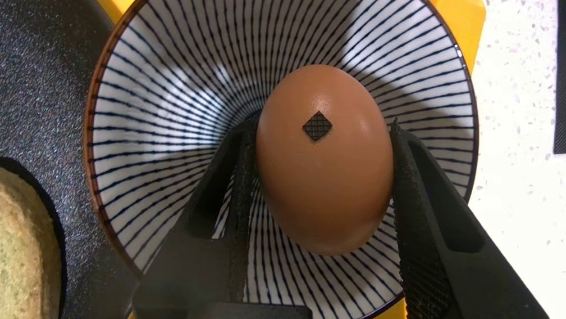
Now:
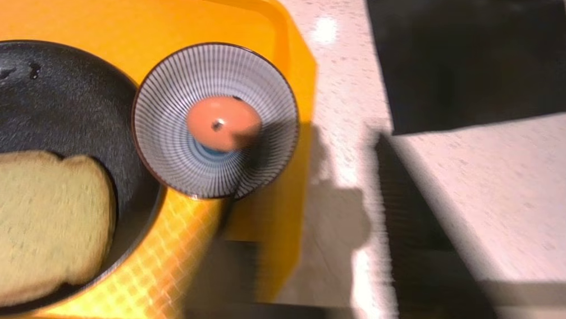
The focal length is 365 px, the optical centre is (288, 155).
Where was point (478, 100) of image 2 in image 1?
out of view
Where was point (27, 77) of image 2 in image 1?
out of view
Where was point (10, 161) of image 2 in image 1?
out of view
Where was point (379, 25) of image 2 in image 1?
out of view
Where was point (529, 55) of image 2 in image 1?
out of view
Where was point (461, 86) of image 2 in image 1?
out of view
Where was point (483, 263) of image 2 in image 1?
out of view
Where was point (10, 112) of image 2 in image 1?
out of view
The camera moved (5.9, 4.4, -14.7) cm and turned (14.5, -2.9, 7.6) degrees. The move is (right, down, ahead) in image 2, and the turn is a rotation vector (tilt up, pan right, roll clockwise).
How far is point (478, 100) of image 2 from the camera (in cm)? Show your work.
In image 1: out of view, so can't triangulate
Estimated depth ≈ 35.5 cm
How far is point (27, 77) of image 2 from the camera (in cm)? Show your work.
In image 1: out of view, so can't triangulate
Estimated depth ≈ 26.5 cm
